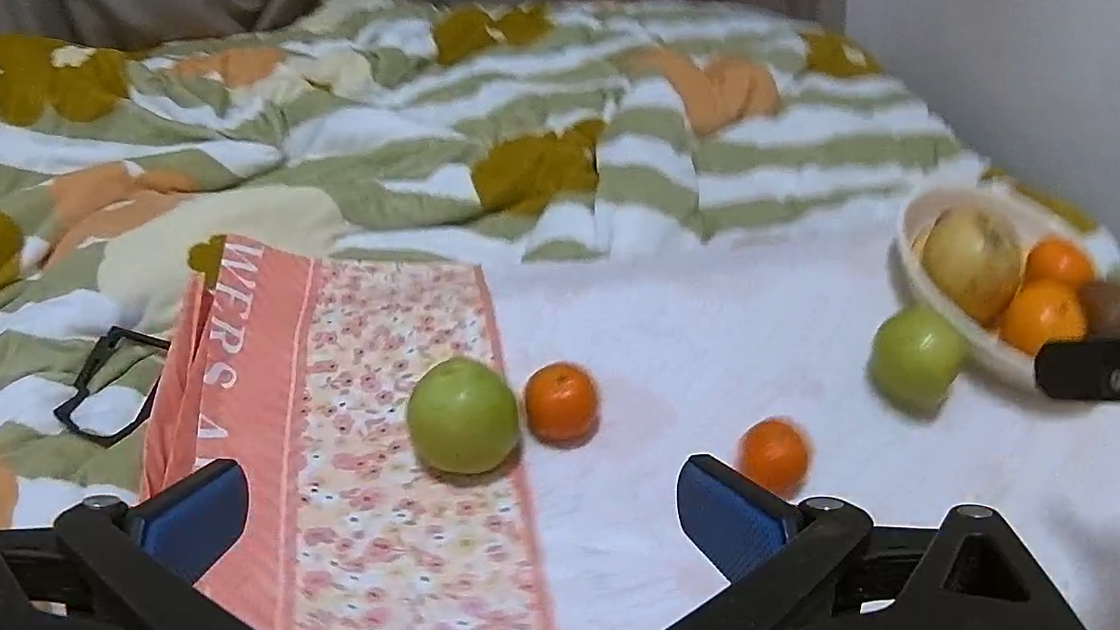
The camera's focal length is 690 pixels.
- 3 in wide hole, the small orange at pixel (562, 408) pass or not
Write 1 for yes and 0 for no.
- 1
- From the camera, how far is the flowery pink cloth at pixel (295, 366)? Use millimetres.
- 378 mm.
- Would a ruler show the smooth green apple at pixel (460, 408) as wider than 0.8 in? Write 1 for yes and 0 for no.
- 1
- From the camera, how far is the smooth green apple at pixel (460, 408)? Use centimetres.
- 30.4 cm.
